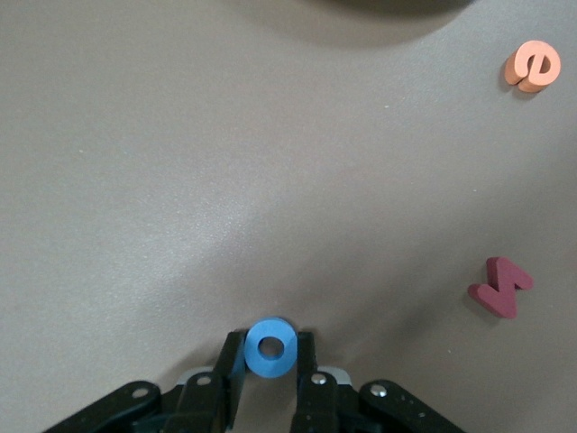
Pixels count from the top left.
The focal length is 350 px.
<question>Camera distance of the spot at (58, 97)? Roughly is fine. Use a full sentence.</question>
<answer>The camera sees the spot at (58, 97) at a depth of 17 centimeters.</answer>
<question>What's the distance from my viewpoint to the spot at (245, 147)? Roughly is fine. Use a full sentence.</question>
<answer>The camera depth at the spot at (245, 147) is 17 centimeters.</answer>
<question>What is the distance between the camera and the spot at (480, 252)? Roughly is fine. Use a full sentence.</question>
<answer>The estimated depth of the spot at (480, 252) from the camera is 18 centimeters.</answer>
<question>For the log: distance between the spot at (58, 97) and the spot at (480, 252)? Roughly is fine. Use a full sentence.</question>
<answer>A straight line from the spot at (58, 97) to the spot at (480, 252) would be 22 centimeters long.</answer>
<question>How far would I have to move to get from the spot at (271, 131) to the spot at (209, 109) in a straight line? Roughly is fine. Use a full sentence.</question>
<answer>The real-world distance between the spot at (271, 131) and the spot at (209, 109) is approximately 3 centimeters.</answer>
